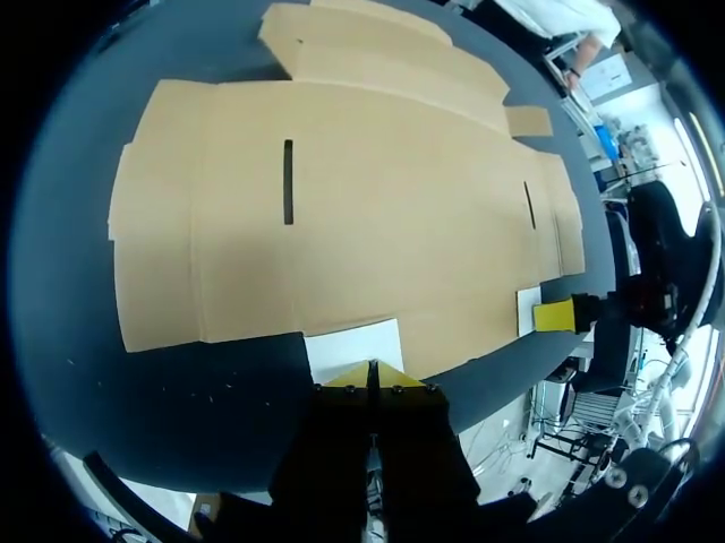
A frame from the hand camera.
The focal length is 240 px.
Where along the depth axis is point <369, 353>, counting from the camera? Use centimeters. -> About 10.8cm
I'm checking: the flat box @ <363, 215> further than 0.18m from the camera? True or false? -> False
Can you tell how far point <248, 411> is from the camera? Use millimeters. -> About 86mm
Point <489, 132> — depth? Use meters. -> About 0.167m
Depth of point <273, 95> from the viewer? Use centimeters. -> About 10.0cm
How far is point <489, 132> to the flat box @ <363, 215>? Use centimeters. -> About 15.9cm
